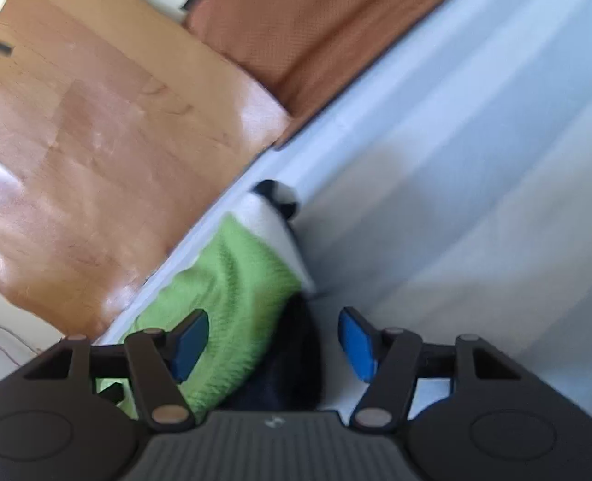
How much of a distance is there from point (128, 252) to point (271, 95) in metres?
0.352

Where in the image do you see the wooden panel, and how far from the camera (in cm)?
(95, 146), 44.1 cm

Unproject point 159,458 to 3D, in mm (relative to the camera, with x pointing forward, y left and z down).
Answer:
(43, 21, 35)

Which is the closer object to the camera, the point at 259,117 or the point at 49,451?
the point at 49,451

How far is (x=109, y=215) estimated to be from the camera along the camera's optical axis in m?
0.501

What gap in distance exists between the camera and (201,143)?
45.2cm

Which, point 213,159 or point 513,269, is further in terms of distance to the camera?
point 213,159

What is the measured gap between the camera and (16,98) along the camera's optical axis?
1.237 feet

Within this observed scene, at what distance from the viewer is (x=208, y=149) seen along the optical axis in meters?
0.457

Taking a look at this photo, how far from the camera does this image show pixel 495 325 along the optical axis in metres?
0.109

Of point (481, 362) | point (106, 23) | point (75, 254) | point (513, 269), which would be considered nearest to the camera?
point (481, 362)

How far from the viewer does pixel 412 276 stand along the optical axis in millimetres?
157

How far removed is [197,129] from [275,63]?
0.139m

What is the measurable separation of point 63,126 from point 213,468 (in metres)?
0.547

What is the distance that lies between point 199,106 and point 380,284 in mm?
367

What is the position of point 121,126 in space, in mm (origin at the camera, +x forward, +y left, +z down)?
(431, 250, -165)

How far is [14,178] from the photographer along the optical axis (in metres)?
0.441

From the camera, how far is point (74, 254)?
534mm
